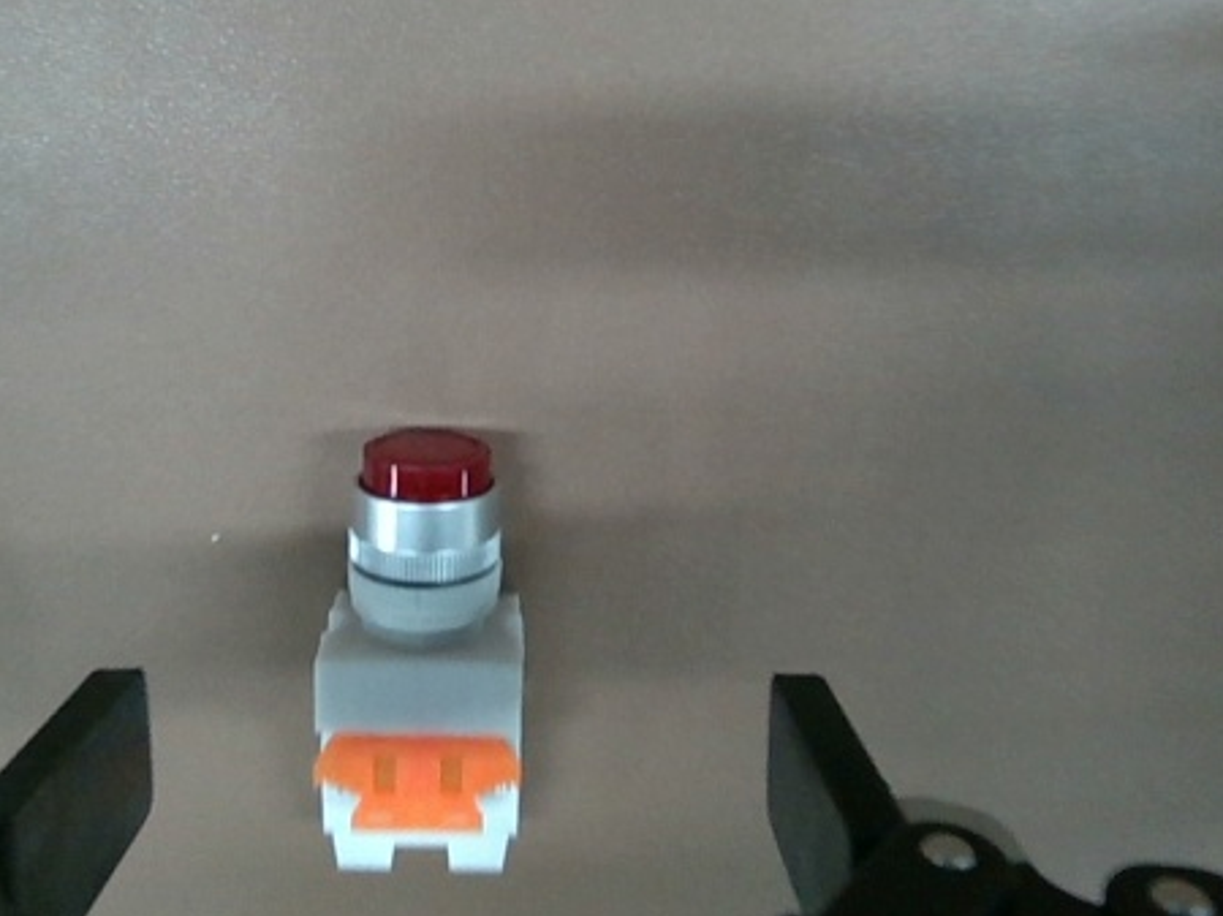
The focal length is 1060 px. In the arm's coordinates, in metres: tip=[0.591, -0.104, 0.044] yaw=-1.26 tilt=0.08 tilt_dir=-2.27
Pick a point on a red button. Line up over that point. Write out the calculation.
Red button: pixel (425, 680)
Going straight down, the gripper lands at: (460, 670)
Offset right in the picture ≈ -0.007 m
Offset up in the picture ≈ -0.002 m
Picture right, in the arm's axes = (cos(yaw), sin(yaw)) = (cos(-1.26), sin(-1.26)) = (0.306, -0.952)
Picture up, in the arm's axes = (-sin(yaw), cos(yaw)) = (0.952, 0.306)
Move = offset right × picture right + offset up × picture up = -0.007 × (0.306, -0.952) + (-0.002) × (0.952, 0.306) = (-0.004, 0.006) m
New position = tip + move = (0.591, -0.104) + (-0.004, 0.006) = (0.587, -0.098) m
Distance to move = √((-0.004)² + 0.006²) = 0.007 m
Already lined up (within 0.02 m)? 0.007 < 0.02, so yes
